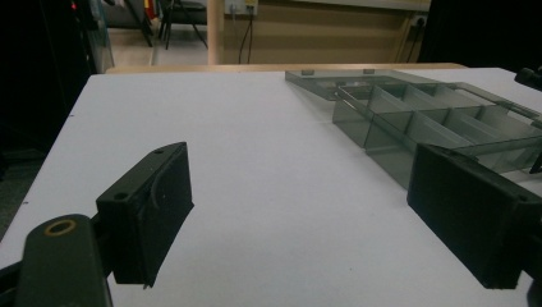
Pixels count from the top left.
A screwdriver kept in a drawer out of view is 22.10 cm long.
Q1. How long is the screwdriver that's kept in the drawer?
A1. The screwdriver is 22.10 cm long.

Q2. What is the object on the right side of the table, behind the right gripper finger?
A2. A clear plastic compartment box

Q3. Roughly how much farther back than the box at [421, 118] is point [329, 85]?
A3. approx. 16.8 centimetres

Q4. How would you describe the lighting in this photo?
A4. Dim, with a slightly grainy look

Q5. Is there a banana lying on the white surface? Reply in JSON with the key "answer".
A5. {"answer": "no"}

